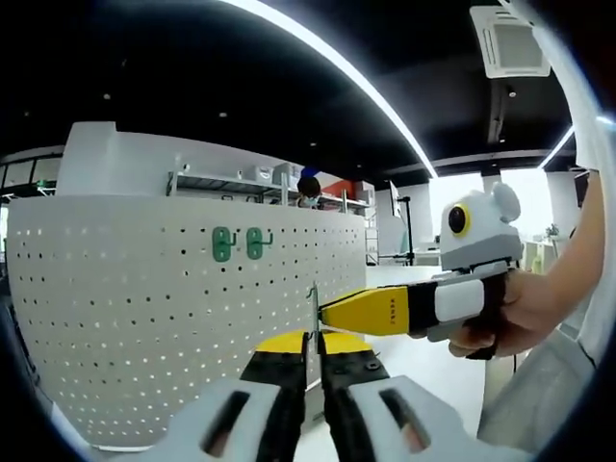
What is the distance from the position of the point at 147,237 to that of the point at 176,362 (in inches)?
6.23

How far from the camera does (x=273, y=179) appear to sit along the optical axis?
2849 mm

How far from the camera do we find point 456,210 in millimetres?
141

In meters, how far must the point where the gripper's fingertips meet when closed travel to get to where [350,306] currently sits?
0.034

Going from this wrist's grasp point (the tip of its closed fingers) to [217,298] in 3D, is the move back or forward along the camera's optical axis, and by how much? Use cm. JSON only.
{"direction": "forward", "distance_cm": 10.8}

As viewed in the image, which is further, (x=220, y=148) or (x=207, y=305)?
(x=220, y=148)

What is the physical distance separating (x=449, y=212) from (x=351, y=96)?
9.016 feet

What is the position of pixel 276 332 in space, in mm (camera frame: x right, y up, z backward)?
(-55, -156, -298)

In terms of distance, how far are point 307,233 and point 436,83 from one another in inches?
118.14

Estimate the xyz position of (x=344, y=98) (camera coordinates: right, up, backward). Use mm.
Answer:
(439, 1802, -2228)

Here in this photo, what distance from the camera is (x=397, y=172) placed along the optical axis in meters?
4.965

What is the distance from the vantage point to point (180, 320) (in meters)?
0.193

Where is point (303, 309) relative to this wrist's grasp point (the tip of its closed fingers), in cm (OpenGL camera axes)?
(-1.0, -8.1, -22.1)

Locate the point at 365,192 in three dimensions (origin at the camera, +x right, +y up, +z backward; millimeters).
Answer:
(1284, 997, -4623)

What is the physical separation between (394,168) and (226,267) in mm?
5276

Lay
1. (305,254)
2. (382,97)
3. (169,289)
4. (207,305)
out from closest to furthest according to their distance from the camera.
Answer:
(169,289), (207,305), (305,254), (382,97)

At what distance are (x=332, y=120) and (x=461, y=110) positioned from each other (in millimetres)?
2258

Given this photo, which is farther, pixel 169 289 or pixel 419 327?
pixel 169 289

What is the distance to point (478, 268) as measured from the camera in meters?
0.112

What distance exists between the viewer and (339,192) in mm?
4633

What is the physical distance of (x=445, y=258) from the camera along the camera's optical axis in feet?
0.518

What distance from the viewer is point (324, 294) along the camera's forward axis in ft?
1.274

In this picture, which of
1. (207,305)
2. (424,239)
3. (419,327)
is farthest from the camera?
(424,239)

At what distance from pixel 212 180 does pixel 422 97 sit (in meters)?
3.095

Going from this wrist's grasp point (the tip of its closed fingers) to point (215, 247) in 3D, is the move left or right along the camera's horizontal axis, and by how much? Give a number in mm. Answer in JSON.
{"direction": "left", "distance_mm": 117}

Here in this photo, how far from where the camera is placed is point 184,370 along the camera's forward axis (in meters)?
0.182
